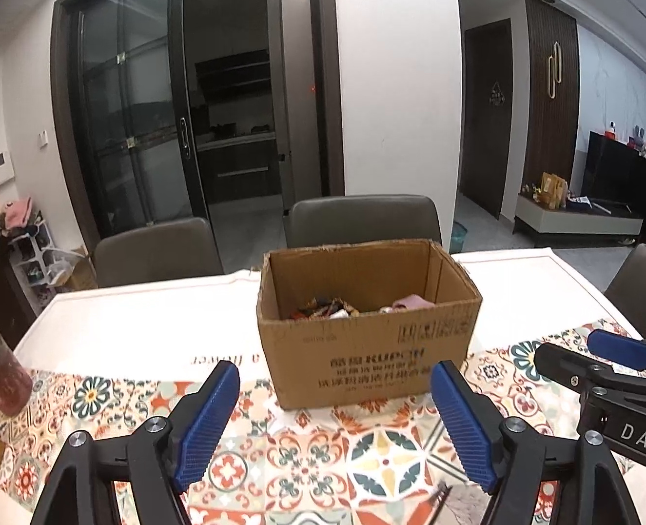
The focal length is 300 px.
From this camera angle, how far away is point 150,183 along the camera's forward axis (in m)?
1.414

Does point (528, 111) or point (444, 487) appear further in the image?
point (528, 111)

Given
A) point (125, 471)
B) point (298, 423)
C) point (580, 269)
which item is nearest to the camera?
point (125, 471)

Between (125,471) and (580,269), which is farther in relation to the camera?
(580,269)

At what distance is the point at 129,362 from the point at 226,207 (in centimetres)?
312.9

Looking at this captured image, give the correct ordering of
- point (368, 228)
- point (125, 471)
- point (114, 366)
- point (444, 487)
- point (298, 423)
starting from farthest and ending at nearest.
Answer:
point (368, 228)
point (114, 366)
point (298, 423)
point (444, 487)
point (125, 471)

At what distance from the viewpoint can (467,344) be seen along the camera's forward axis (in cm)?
30.5

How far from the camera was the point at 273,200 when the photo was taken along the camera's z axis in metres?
3.384

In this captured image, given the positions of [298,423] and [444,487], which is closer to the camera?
[444,487]

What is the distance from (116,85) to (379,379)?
1.780 meters

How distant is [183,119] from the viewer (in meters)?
1.245

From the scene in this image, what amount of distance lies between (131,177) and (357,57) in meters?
1.307

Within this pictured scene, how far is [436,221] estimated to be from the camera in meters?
0.699

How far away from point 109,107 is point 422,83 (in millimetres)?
1602

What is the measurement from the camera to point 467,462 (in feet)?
0.234

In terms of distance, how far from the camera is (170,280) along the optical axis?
0.675m

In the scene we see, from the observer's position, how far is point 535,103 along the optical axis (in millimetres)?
1784

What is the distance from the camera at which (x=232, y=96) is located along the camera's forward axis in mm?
3003

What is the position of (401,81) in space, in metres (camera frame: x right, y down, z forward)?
(0.343, -0.830, 1.150)

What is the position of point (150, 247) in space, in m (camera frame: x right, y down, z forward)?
(-0.431, -0.045, 0.661)

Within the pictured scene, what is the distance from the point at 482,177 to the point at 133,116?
3.208 metres

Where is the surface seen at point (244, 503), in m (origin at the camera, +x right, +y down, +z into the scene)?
(-0.088, 0.254, 0.235)

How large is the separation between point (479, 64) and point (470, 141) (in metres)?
0.973
